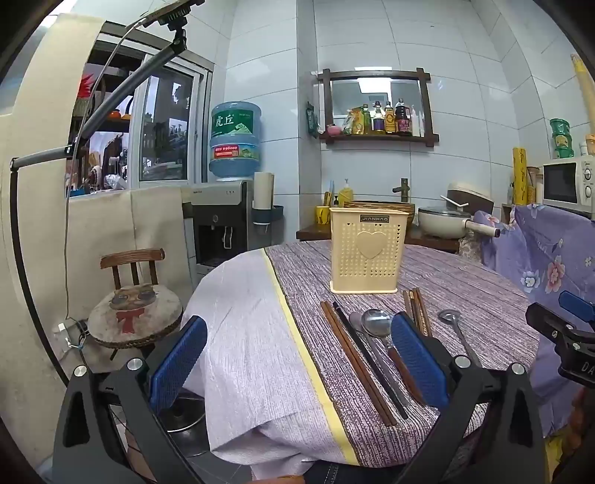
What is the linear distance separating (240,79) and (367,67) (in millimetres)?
863

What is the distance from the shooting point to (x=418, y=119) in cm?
109.3

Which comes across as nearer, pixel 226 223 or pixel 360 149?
pixel 226 223

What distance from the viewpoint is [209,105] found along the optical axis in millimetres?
1065

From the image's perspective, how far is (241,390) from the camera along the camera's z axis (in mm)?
195

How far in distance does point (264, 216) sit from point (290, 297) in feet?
2.132

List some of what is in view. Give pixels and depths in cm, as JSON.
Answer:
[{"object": "black chopstick", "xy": [366, 353], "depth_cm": 24.7}, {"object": "cream perforated utensil holder", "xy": [364, 250], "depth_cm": 39.3}, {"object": "small metal spoon", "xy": [455, 327], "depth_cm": 27.2}, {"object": "wooden-handled spoon", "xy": [378, 324], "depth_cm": 28.3}, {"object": "stool-chair", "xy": [134, 309], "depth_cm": 50.6}]

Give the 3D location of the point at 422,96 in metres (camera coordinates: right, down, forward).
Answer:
(0.795, -0.976, 1.053)

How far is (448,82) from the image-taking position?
96.7 centimetres

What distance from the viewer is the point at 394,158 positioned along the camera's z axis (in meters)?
1.266

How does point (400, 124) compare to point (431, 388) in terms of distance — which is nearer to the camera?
point (431, 388)

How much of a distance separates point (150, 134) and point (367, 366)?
1.208 meters

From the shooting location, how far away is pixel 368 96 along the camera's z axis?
1.209 m

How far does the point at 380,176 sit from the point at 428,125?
1.575 ft

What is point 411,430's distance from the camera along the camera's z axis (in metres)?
0.132

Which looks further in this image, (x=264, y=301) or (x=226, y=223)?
(x=226, y=223)

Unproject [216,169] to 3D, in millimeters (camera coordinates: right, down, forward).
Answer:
(-395, -386, 1008)

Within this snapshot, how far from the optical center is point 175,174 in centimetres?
100.6
